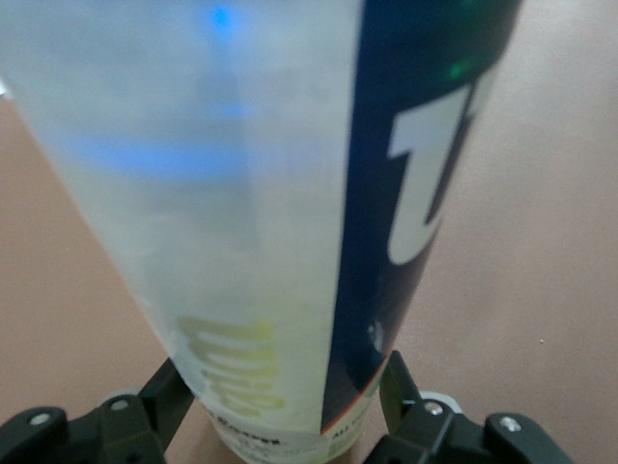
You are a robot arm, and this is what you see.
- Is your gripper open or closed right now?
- My gripper is open, with its two fingers apart on either side of the object.
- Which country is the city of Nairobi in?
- Nairobi is in Kenya.
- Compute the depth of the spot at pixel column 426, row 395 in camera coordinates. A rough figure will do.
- Approx. 142 millimeters.
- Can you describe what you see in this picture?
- A large, slightly blurry white and dark blue container with a pale yellow-green design stands on a plain brownish surface between two black gripper fingers.
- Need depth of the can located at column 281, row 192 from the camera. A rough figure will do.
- Approx. 60 millimeters.
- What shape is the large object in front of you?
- A tapered cylinder.
